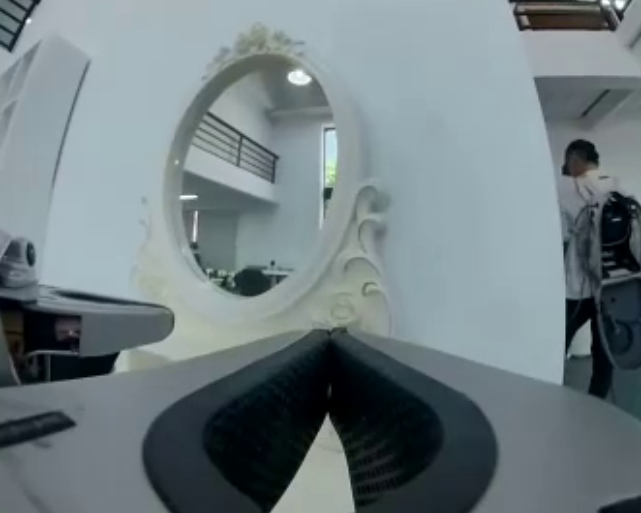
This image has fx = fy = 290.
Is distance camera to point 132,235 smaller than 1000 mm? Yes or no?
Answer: Yes
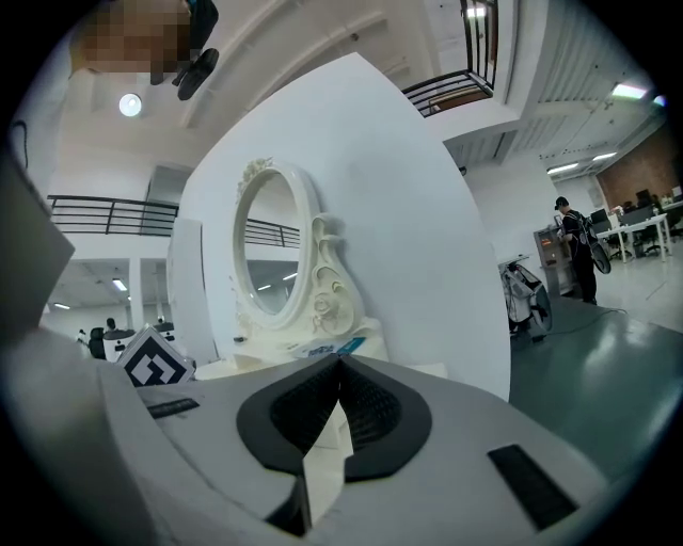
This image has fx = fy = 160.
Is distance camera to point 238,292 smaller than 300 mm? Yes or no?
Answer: No
